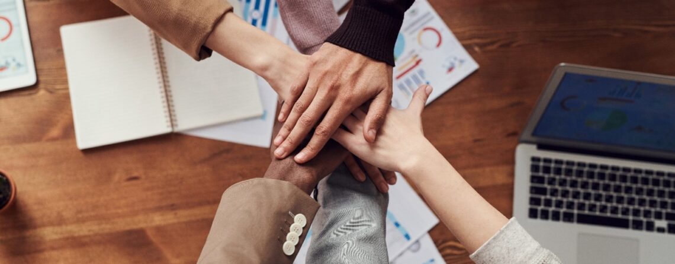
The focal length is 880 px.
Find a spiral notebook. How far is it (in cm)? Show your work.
Location: (147, 84)
Opposite edges: (66, 70), (260, 103)
Size in the image = √((260 - 66)² + (103 - 70)²) = 197 px
True size ≈ 31.0 cm
Depth = focal length × true size / size in the image = 880 × 31.0 / 197 = 138.5 cm
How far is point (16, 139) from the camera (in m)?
1.363
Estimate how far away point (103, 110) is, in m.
1.367
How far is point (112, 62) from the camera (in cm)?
137.7
